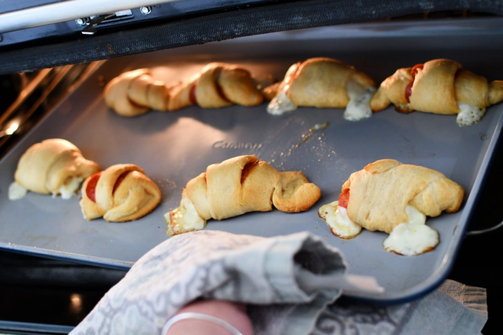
Which has the lower depth value, the pepperoni slice seen at (412, 80) or the point at (424, 271)?
1. the point at (424, 271)
2. the pepperoni slice seen at (412, 80)

1.

I'd like to know how much farther the point at (33, 98) is than the baked crescent roll seen at (239, 193) from where the camera is.
1. 9 centimetres
2. 20 centimetres

2.

Camera distance of the melted cheese seen at (412, 235)?
1. 94 centimetres
2. 53 centimetres
3. 298 centimetres
4. 167 centimetres

2.

How far away does the point at (71, 231) sit from the point where this was shot?
1. 63 centimetres
2. 135 centimetres

1.

what's the real distance the baked crescent roll seen at (239, 193) to the melted cheese seen at (412, 235)
1. 13 centimetres
2. 24 centimetres

1.

depth of the point at (34, 106)
1. 78 centimetres
2. 54 centimetres

1.

